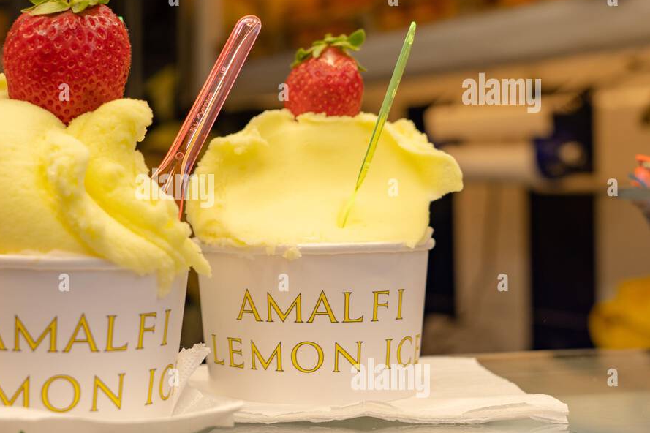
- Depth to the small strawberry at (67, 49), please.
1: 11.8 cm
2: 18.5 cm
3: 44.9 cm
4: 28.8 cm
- 3
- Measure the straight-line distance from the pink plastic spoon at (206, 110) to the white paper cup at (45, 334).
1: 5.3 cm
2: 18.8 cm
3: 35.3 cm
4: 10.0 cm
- 4
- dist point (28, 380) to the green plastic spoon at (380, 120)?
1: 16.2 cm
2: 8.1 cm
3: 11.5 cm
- 1
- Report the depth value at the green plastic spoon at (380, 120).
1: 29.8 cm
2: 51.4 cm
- 2
